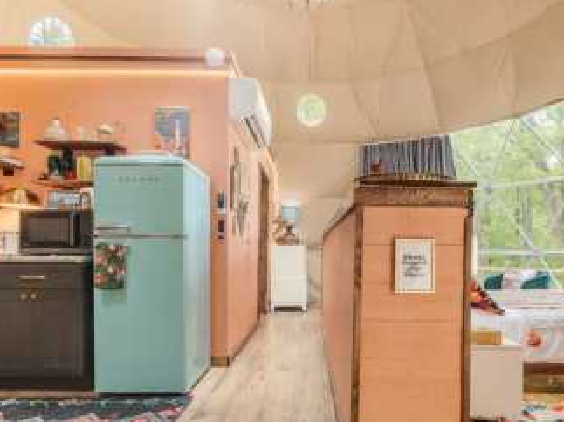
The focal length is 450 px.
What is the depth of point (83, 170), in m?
3.576
